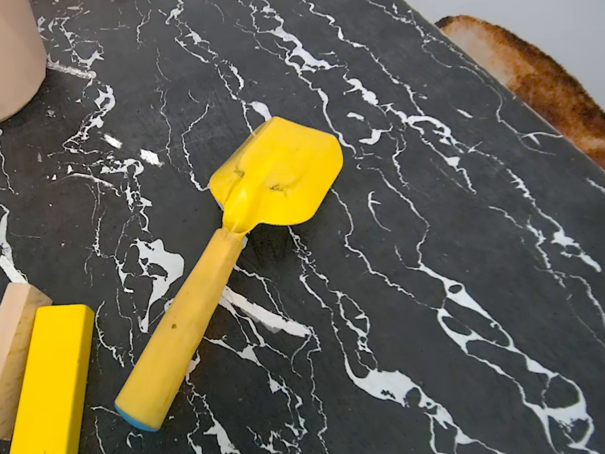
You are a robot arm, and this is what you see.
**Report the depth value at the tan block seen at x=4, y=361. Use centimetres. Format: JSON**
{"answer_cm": 16.5}

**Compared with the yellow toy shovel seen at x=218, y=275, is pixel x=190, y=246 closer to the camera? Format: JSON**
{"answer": false}

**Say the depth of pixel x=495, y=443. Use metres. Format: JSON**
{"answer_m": 0.192}

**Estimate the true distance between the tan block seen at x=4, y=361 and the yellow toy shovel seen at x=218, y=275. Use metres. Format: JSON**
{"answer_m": 0.119}

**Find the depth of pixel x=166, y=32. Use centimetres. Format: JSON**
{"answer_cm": 32.5}

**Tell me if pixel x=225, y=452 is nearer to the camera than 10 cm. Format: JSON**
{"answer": false}

